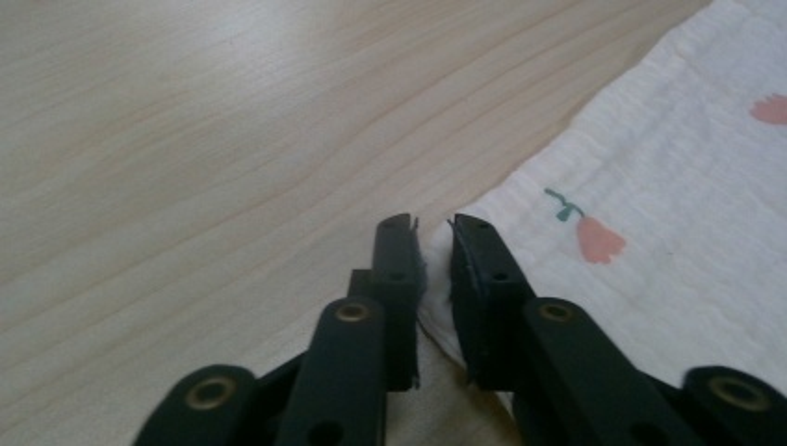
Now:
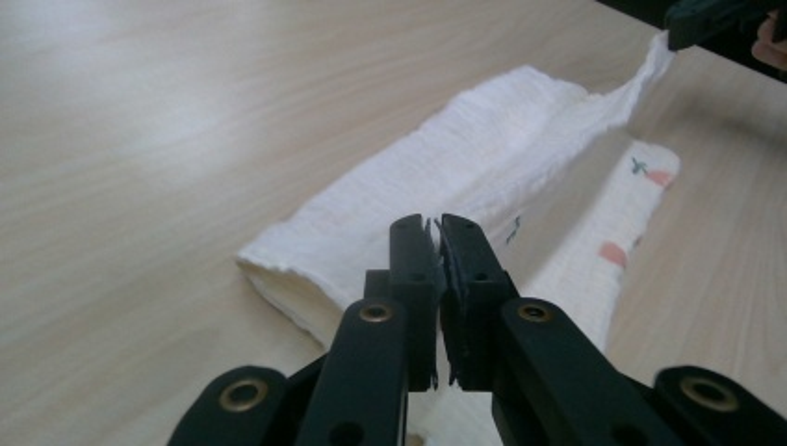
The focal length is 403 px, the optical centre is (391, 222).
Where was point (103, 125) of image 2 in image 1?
[130, 165]
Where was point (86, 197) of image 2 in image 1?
[103, 351]
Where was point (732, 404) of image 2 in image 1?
on the gripper
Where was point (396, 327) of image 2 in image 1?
on the gripper
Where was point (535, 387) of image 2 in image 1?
on the gripper
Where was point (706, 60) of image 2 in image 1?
out of view
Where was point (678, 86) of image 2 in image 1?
out of view
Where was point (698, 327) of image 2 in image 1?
out of view
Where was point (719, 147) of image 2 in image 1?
out of view
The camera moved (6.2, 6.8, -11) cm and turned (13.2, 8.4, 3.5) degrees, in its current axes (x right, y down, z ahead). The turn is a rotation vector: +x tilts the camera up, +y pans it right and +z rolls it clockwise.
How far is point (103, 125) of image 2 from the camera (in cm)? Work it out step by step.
Same point in image 1: (130, 165)
Lens distortion: small
Corrected for the turn = (130, 165) rotated by (-13.2, -8.4, -3.5) degrees = (37, 277)
Parallax in y = 277 - 125 = 152 px
Pixels from centre = 277 - 222 = 55 px
Depth = (focal length × move down - pixels from centre × move ahead) / parallax = (403 × 6.8 - 55 × (-11)) / 152 = (2740.4 - (-605)) / 152 = 3345.4 / 152 = 22.0 cm
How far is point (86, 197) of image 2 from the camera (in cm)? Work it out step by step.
Same point in image 1: (103, 351)
Lens distortion: small
Corrected for the turn = (103, 351) rotated by (-13.2, -8.4, -3.5) degrees = (-30, 517)
Parallax in y = 517 - 197 = 320 px
Pixels from centre = 517 - 222 = 295 px
Depth = (focal length × move down - pixels from centre × move ahead) / parallax = (403 × 6.8 - 295 × (-11)) / 320 = (2740.4 - (-3245)) / 320 = 5985.4 / 320 = 18.7 cm
